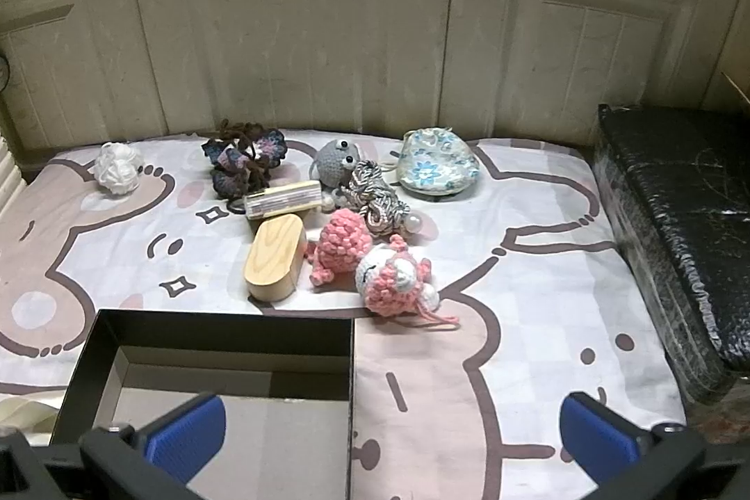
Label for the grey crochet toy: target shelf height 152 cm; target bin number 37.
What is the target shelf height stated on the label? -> 152 cm
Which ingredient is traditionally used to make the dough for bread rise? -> Yeast
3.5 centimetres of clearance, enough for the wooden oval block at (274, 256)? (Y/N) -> N
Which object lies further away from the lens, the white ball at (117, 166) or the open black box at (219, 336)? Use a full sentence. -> Comparing the open black box at (219, 336) and the white ball at (117, 166), the more distant object is the white ball.
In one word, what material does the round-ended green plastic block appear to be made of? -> Wood
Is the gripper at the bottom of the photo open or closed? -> The gripper is open.
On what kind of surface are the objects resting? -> They are resting on a pale fabric printed with cartoon animal faces.
